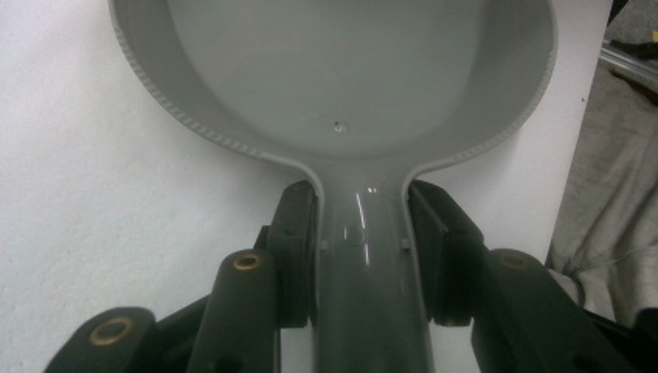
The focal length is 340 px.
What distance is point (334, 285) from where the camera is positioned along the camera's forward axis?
8.0cm

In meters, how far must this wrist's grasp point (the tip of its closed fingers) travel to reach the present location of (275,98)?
0.054

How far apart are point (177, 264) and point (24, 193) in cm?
6.2

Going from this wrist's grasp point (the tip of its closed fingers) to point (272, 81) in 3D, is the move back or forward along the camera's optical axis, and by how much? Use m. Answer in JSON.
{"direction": "forward", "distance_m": 0.021}

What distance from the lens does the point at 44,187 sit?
0.400 feet

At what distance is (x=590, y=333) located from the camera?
51 millimetres

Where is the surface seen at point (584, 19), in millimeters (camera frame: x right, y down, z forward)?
(142, -93, 187)

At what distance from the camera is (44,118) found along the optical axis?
0.429 feet

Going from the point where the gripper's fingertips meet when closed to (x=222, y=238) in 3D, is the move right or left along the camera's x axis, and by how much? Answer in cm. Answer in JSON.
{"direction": "left", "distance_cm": 4.8}

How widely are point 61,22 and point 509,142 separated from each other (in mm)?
207

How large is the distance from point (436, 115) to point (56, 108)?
6.02 inches

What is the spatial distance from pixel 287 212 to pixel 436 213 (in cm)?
3.6

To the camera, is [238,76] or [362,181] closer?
[362,181]

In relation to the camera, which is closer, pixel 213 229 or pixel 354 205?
pixel 354 205

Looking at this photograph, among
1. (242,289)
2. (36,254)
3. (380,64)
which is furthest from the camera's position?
(380,64)

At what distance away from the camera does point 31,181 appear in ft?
0.401

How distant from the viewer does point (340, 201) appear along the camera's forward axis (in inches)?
3.67

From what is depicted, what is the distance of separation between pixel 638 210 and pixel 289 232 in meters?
0.405

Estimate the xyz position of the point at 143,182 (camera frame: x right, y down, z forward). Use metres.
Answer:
(-0.070, -0.002, 0.127)

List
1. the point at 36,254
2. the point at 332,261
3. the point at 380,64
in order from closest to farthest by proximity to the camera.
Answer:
1. the point at 332,261
2. the point at 36,254
3. the point at 380,64

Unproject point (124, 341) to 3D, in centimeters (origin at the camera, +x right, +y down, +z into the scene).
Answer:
(-3.2, 2.4, 5.2)

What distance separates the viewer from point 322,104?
133mm

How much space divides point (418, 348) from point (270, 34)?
13.4 centimetres

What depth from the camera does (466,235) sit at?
7.2 cm

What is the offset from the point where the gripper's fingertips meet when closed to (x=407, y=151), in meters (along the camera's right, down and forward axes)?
(0.018, -0.020, 0.006)

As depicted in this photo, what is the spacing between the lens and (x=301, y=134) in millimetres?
124

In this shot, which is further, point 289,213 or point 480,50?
point 480,50
